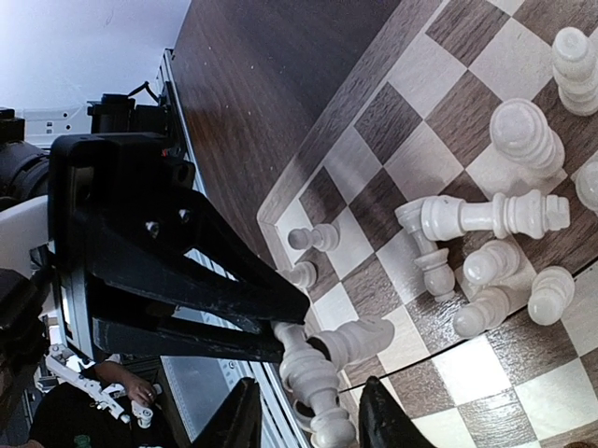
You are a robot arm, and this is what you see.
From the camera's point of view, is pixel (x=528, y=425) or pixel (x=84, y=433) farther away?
The farther one is pixel (x=84, y=433).
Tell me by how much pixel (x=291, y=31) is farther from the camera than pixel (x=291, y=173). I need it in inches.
Looks like 1.3 in.
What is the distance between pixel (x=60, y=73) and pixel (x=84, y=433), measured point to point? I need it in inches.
roughly 37.6 in
